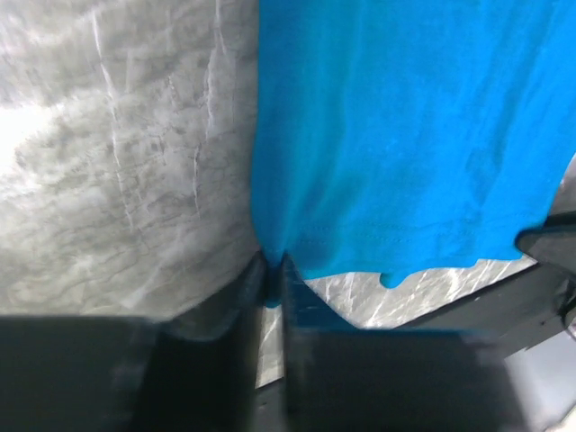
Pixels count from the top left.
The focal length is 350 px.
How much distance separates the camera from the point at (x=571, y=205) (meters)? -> 0.245
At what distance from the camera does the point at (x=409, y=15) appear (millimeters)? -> 119
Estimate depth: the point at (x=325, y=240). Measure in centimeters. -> 15.2
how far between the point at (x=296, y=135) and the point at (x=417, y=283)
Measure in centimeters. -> 13.8
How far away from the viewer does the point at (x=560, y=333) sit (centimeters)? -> 37.7
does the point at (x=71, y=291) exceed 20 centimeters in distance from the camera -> no
